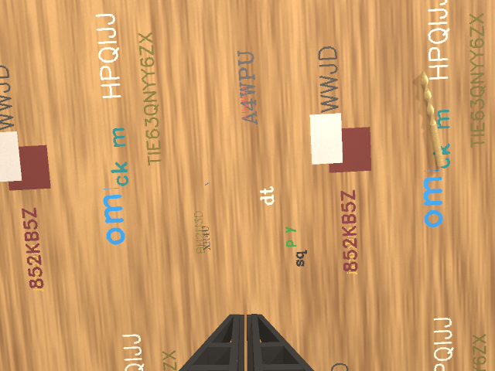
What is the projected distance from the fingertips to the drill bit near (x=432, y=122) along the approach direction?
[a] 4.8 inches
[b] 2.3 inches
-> b
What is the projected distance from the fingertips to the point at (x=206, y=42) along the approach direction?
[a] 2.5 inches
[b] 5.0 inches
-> a
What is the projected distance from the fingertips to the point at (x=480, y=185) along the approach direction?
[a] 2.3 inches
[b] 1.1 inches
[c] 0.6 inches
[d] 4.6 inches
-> a
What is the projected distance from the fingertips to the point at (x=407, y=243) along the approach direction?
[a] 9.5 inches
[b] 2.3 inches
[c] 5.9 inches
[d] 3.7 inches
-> b
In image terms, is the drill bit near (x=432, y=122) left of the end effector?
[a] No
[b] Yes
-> a
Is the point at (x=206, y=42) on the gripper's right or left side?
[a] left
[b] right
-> a
